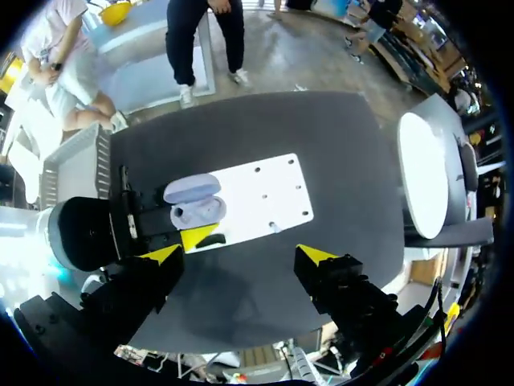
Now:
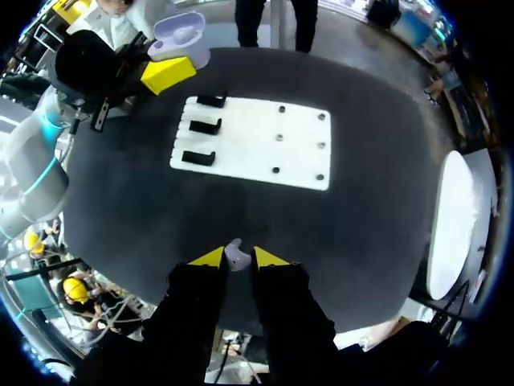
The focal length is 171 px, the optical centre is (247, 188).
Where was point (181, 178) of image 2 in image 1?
[198, 258]
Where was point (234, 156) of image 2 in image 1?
[235, 225]
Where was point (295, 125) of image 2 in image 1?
[272, 178]
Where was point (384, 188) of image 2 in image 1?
[355, 193]
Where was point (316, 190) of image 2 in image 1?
[306, 222]
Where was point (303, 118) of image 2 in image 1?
[276, 169]
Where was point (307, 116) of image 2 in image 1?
[279, 165]
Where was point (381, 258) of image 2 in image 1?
[369, 241]
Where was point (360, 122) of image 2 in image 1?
[321, 148]
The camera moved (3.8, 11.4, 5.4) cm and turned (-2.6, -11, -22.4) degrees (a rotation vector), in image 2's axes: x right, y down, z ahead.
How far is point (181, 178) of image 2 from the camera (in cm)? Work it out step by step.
In image 1: (198, 258)
Lens distortion: too large to triangulate
Depth ≈ 30.2 cm
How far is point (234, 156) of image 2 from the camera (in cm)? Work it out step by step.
In image 1: (235, 225)
Lens distortion: small
With the camera's turn undone = (235, 225) rotated by (2.6, 11, 22.4) degrees = (255, 216)
Disparity in y = 216 − 156 = 60 px
Pixels from centre = 216 − 188 = 28 px
Depth = (focal length × move down − pixels from centre × move ahead) ÷ disparity = (171 × 11.4 − 28 × 5.4) ÷ 60 = (1949.4 − 151.2) ÷ 60 = 1798.2 ÷ 60 = 30.0 cm
